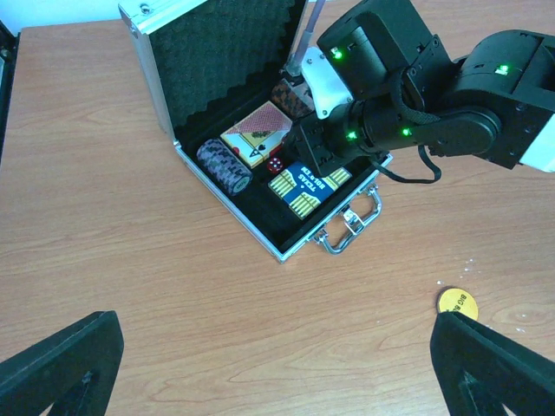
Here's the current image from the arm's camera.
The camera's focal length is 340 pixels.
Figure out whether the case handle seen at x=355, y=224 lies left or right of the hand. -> right
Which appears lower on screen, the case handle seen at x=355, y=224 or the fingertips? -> the fingertips
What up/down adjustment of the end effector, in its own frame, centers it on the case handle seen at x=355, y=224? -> 12.9 cm down
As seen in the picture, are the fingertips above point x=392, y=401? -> yes
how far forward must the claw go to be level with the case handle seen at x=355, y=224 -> 31.6 cm
